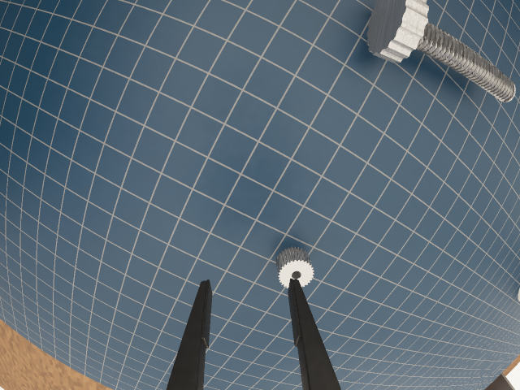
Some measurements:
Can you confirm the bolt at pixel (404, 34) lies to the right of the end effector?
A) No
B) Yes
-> B
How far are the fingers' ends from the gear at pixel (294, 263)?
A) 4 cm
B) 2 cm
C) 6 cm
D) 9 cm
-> C
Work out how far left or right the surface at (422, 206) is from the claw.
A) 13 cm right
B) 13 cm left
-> A
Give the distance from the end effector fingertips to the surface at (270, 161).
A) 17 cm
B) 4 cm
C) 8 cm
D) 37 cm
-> C
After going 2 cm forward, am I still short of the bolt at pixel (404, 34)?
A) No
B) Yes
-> B
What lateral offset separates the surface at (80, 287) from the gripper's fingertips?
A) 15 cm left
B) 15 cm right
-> A
